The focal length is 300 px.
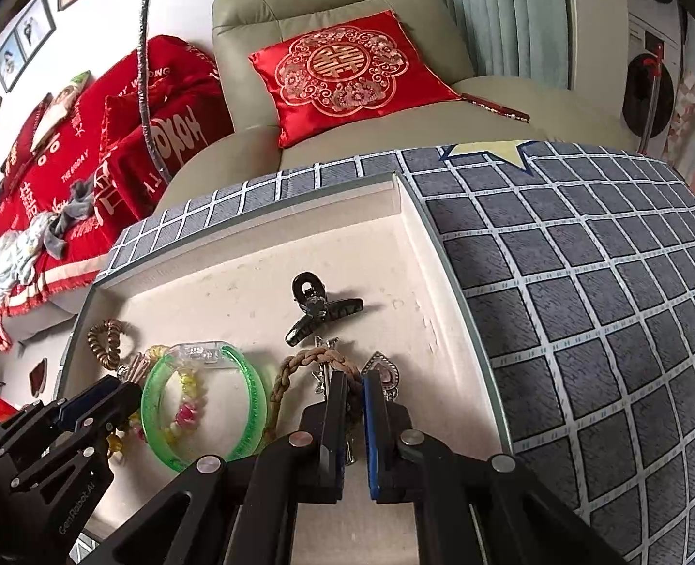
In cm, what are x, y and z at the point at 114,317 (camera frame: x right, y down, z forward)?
(-22.4, 2.8, 22.0)

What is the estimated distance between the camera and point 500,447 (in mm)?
81

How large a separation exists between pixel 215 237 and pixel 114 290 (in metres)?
0.131

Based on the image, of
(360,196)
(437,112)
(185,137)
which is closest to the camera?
(360,196)

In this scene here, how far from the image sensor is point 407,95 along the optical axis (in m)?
0.551

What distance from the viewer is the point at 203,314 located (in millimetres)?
188

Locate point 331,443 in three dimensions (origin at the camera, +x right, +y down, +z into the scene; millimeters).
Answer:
(-4, 43, 72)

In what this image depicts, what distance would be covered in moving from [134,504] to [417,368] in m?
0.196

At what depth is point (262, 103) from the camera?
28.35 inches

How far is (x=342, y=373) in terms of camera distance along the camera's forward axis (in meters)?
0.117

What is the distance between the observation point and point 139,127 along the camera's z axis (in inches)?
24.84

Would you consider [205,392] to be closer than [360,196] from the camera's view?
Yes

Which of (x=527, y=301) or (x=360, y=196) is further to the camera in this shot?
(x=360, y=196)

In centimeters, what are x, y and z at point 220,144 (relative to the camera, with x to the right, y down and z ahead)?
(-29.2, -32.5, 59.2)

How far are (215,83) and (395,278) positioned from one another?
1293 mm

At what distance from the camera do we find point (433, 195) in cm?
21.2

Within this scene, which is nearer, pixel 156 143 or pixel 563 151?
pixel 563 151

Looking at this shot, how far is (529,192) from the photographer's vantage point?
196mm

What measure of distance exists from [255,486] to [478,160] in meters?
0.276

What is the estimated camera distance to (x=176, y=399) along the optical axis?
0.495ft

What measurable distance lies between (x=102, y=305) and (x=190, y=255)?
0.122 meters

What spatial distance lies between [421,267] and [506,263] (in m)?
0.053

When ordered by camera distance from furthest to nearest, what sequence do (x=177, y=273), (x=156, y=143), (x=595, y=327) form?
(x=156, y=143) → (x=177, y=273) → (x=595, y=327)
